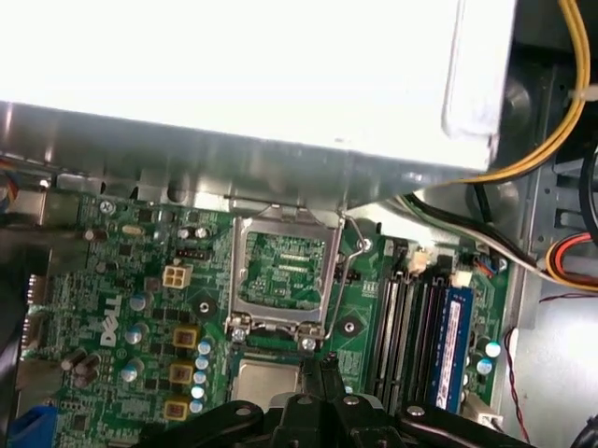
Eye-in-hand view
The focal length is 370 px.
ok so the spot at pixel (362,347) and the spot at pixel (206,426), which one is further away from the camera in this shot the spot at pixel (362,347)
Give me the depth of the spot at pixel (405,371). 190 millimetres
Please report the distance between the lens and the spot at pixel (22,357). 182 millimetres
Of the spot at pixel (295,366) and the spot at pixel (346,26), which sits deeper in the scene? the spot at pixel (295,366)
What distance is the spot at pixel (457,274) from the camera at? 172 millimetres
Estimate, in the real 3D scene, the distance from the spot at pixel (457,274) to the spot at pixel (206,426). 128 millimetres
